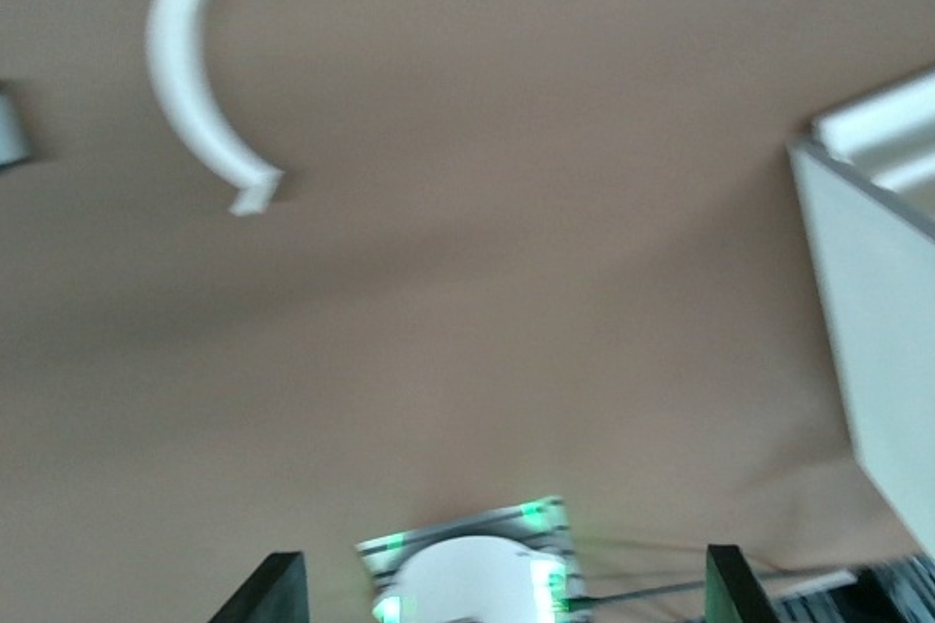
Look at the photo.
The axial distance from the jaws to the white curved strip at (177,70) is 10 in.
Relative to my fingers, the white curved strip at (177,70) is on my left.
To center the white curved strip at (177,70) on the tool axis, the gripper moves 8 in to the left and 7 in up.
